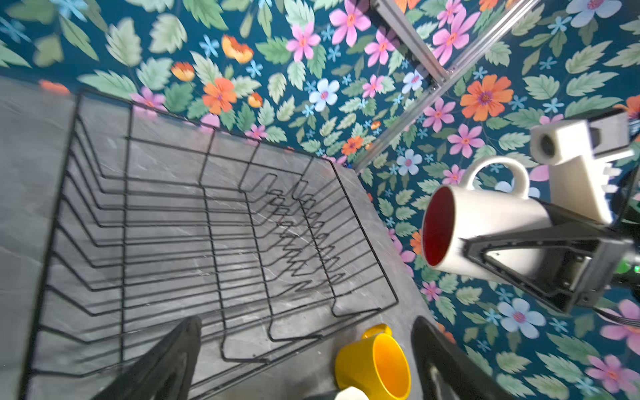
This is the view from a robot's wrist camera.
1. Guess how far the spot at x=42, y=200 is from the lens.
28.1 cm
2. i need the depth for the spot at x=490, y=251
18.9 cm
3. At what distance from the camera does the spot at x=141, y=281 appear?
29.3 cm
4. Which is closer to where the photo was taken from, the spot at x=559, y=86 or the spot at x=386, y=146?
The spot at x=559, y=86
5. How far is the spot at x=42, y=200 located from the spot at x=559, y=86?
101.9 cm
6. depth of the spot at x=425, y=41
58.4 cm
